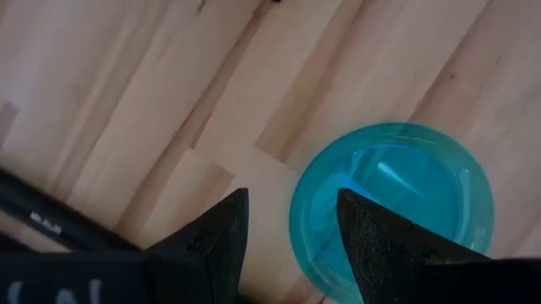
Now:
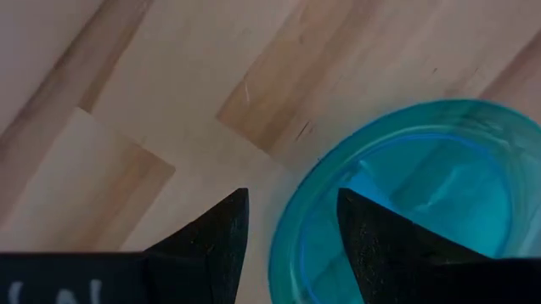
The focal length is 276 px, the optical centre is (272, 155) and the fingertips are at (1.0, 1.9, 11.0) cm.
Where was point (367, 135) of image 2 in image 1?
[340, 146]
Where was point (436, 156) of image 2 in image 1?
[388, 158]
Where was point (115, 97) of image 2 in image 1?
[206, 140]
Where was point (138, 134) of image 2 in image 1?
[216, 157]
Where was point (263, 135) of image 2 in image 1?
[281, 153]
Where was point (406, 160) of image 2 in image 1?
[368, 161]
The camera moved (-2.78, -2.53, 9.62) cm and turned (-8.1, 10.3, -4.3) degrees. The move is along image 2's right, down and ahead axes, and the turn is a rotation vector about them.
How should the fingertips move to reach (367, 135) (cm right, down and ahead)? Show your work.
Same point in image 1: (340, 146)
Lens distortion: small
With the camera's turn undone = (340, 146) rotated by (8.1, -10.3, 4.3) degrees = (292, 110)
Disparity in x = 292 - 367 = -75 px
Pixels from centre = 292 - 272 = 20 px
Depth = (focal length * move right - pixels from centre * move ahead) / disparity = (276 * (-2.78) - 20 * 9.62) / (-75) = (-767.28 - 192.4) / (-75) = -959.68 / (-75) = 12.8 cm
Right of the camera = (x - centre x) * depth / focal length = (367 - 272) * 12.8 / 276 = 4.4 cm
Down from the camera = (y - centre y) * depth / focal length = (135 - 155) * 12.8 / 276 = -0.9 cm
Offset = (right, down, depth) - fingertips = (4.4, -0.9, 12.8) - (1.0, 1.9, 11.0) = (3.4, -2.8, 1.8) cm
If I closed now, would that point be between the fingertips? no
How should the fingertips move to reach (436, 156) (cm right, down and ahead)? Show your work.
Same point in image 1: (388, 158)
Lens distortion: small
With the camera's turn undone = (388, 158) rotated by (8.1, -10.3, 4.3) degrees = (335, 126)
Disparity in x = 335 - 436 = -101 px
Pixels from centre = 335 - 272 = 63 px
Depth = (focal length * move right - pixels from centre * move ahead) / disparity = (276 * (-2.78) - 63 * 9.62) / (-101) = (-767.28 - 606.06) / (-101) = -1373.34 / (-101) = 13.6 cm
Right of the camera = (x - centre x) * depth / focal length = (436 - 272) * 13.6 / 276 = 8.1 cm
Down from the camera = (y - centre y) * depth / focal length = (156 - 155) * 13.6 / 276 = 0.0 cm
Offset = (right, down, depth) - fingertips = (8.1, 0.0, 13.6) - (1.0, 1.9, 11.0) = (7.1, -1.9, 2.6) cm
If I closed now, would that point be between the fingertips? no
